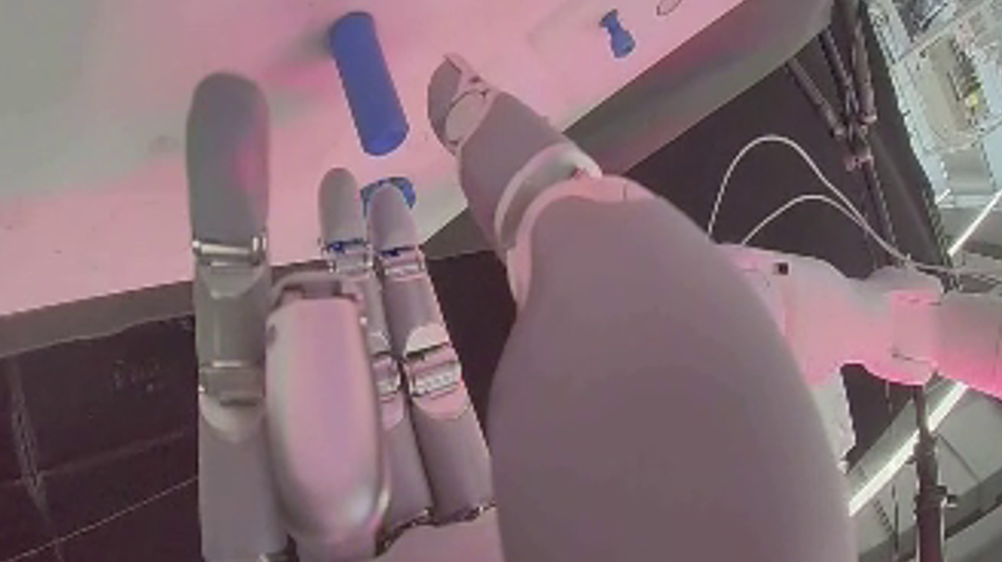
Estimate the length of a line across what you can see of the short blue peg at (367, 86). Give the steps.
Real size: about 4.5 cm
Edge pixels: (344, 17), (389, 150)
Size in the image = sqrt((389 - 344)^2 + (150 - 17)^2) = 140 px
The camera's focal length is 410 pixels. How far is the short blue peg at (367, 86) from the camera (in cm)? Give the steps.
Distance from the camera = focal length * real size / size in the image = 410 * 4.5 / 140 = 13.2 cm
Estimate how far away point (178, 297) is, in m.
0.238
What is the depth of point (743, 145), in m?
0.686
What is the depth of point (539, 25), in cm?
20.0
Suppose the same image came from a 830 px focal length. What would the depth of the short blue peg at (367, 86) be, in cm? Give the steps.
Distance from the camera = focal length * real size / size in the image = 830 * 4.5 / 140 = 26.7 cm
